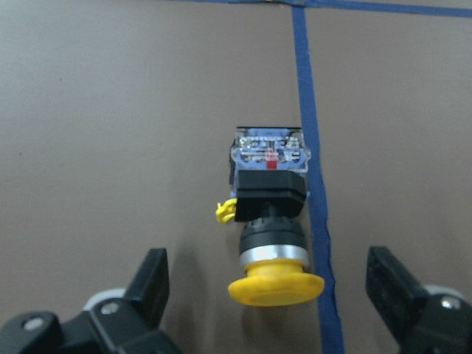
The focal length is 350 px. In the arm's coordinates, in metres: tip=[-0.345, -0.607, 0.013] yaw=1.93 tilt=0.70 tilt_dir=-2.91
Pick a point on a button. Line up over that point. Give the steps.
Button: at (268, 213)
Spot straight below the gripper: (266, 259)
Offset right in the picture ≈ -0.001 m
Offset up in the picture ≈ 0.014 m
Picture right, in the arm's axes = (cos(yaw), sin(yaw)) = (cos(1.93), sin(1.93)) = (-0.352, 0.936)
Picture up, in the arm's axes = (-sin(yaw), cos(yaw)) = (-0.936, -0.352)
Move = offset right * picture right + offset up * picture up = -0.001 * (-0.352, 0.936) + 0.014 * (-0.936, -0.352) = (-0.013, -0.006) m
Target = tip + move = (-0.345, -0.607) + (-0.013, -0.006) = (-0.358, -0.613) m
Length of the move = sqrt((-0.013)^2 + (-0.006)^2) = 0.014 m
Lined up before moving (within 0.02 m)? 0.014 < 0.02, so yes
